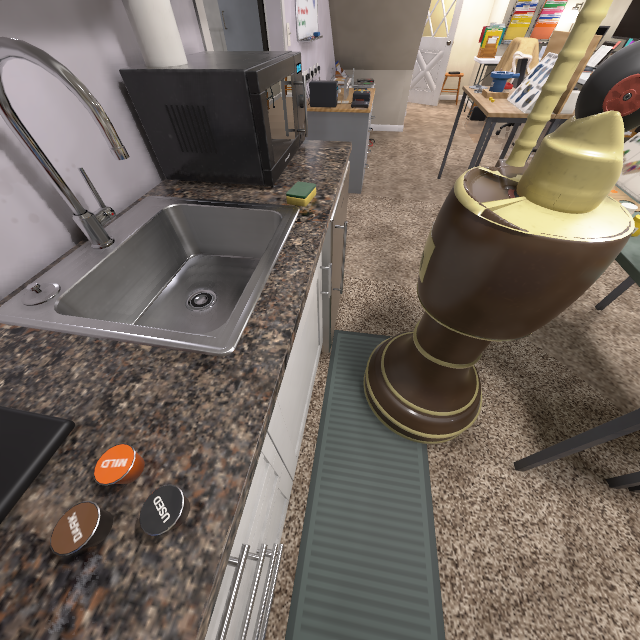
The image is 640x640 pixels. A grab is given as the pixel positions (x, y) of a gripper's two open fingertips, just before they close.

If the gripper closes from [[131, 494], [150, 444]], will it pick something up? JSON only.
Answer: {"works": true}

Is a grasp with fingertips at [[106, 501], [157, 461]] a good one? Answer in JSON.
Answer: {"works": false, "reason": "blocked"}

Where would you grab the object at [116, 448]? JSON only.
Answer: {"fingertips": [[107, 494], [136, 443]]}

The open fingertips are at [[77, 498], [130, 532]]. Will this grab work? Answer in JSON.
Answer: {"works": true}

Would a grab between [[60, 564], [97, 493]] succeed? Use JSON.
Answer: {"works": true}

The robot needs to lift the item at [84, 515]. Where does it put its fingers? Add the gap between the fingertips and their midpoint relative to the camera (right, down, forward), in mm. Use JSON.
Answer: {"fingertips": [[70, 563], [121, 506]], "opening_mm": 57, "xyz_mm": [-245, 235, 288]}

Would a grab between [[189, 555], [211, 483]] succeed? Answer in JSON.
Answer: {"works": false, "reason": "slips"}

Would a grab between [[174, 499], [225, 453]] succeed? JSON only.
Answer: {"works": false, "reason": "finger_hits_object"}

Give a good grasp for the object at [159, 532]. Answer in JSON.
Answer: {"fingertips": [[157, 548], [186, 478]]}

